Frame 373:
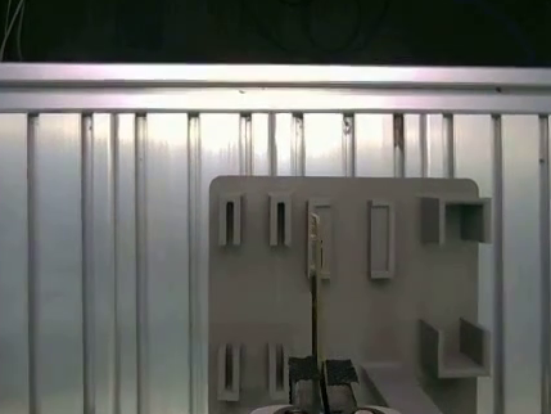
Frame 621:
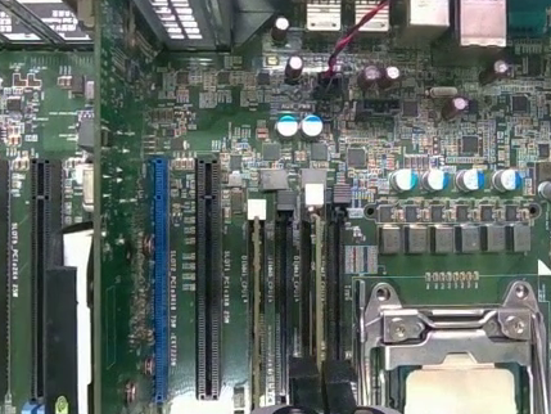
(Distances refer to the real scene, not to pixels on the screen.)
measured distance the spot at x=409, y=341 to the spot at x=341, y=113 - 9.2 centimetres
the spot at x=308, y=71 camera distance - 19.7 centimetres
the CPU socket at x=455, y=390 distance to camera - 19.5 centimetres
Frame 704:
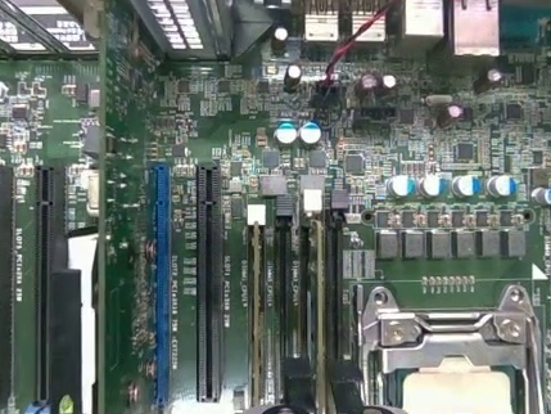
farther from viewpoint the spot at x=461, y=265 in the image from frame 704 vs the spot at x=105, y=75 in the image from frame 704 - The spot at x=461, y=265 in the image from frame 704
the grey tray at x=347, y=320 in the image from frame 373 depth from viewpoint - 38.9 centimetres
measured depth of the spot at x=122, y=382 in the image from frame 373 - 39.0 centimetres
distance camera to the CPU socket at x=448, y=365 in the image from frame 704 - 19.9 centimetres
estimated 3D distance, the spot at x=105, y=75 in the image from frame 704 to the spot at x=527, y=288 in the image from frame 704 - 17.8 centimetres
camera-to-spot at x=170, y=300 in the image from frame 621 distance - 19.8 centimetres
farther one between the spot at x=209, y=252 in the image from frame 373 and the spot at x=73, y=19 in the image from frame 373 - The spot at x=73, y=19 in the image from frame 373
